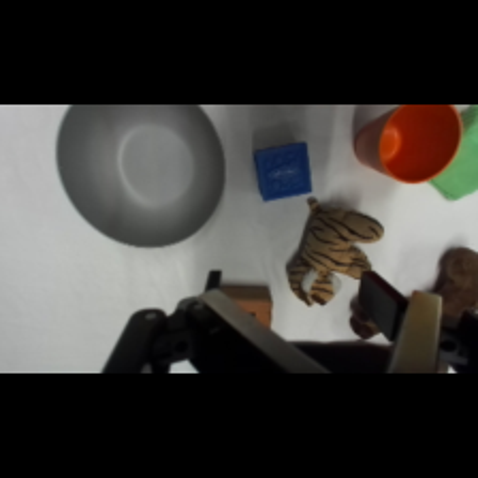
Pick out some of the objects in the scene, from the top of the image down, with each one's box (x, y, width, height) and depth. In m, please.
gray bowl: [58, 105, 168, 143]; 0.336 m
orange cup: [354, 105, 109, 79]; 0.312 m
blue block: [254, 143, 58, 58]; 0.289 m
striped tiger plush toy: [288, 198, 96, 107]; 0.315 m
brown plush toy: [437, 248, 41, 78]; 0.360 m
brown wooden block: [222, 286, 51, 43]; 0.347 m

